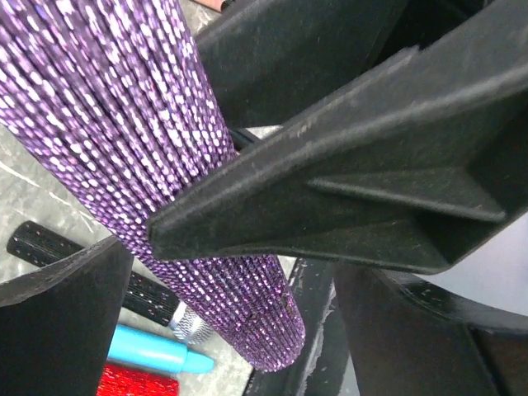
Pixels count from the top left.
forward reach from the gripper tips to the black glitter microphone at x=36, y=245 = 11.0 cm
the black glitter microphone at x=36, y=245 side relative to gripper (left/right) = left
